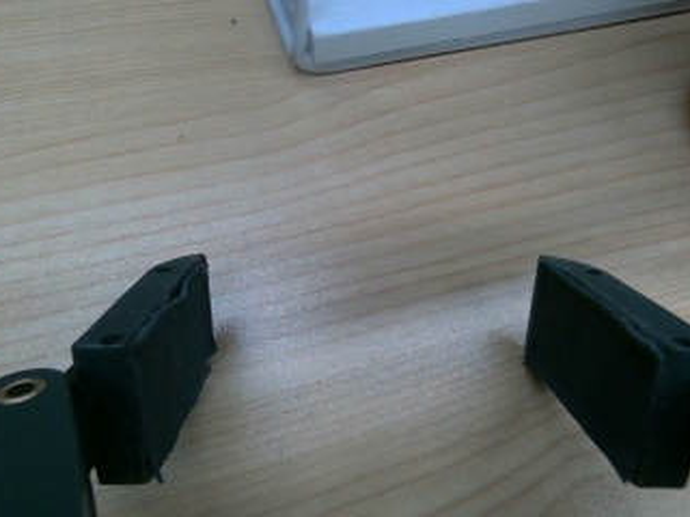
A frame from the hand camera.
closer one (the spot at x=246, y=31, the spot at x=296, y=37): The spot at x=296, y=37.
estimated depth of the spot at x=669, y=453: 2.7 inches.
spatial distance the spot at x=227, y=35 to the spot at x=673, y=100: 5.7 inches.
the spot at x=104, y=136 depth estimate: 5.2 inches.
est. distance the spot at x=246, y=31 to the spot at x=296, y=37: 1.2 inches.
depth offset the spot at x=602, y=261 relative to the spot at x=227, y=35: -1.5 inches.
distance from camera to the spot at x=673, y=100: 5.8 inches.
